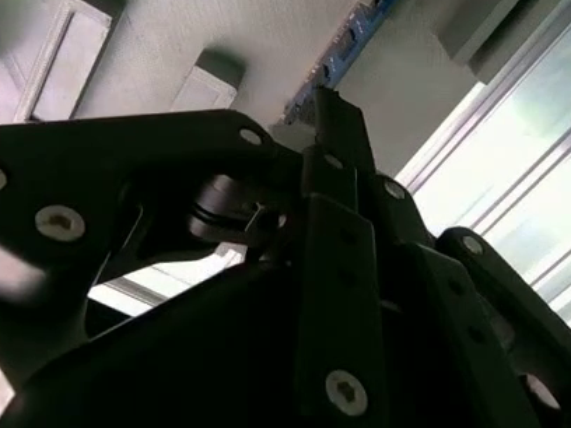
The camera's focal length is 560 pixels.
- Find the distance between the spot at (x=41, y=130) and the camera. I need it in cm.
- 9.2 cm
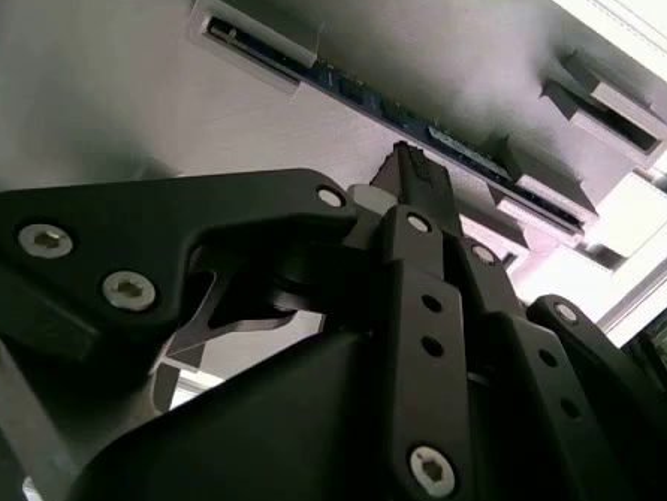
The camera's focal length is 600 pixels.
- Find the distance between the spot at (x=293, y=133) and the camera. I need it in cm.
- 20.3 cm
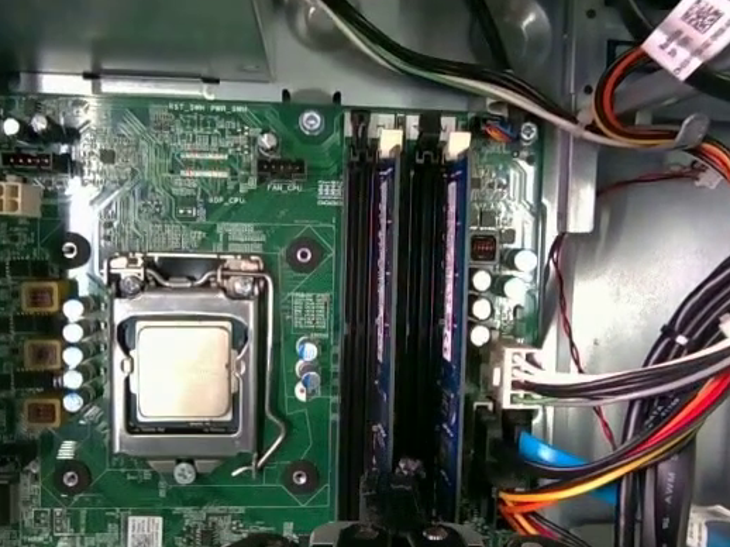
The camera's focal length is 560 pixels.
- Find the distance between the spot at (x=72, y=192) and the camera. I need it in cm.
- 17.7 cm
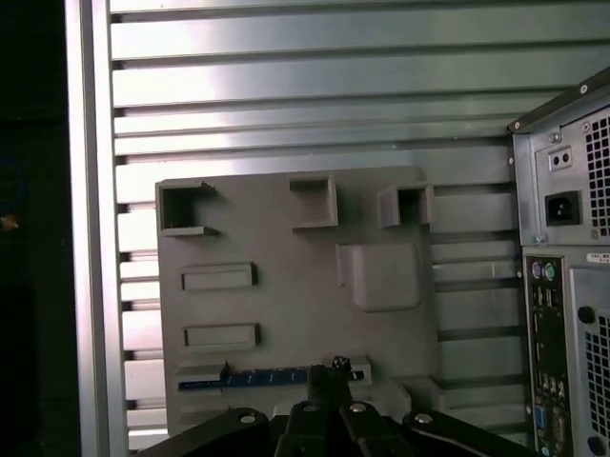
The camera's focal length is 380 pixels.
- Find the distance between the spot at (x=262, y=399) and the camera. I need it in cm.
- 29.5 cm
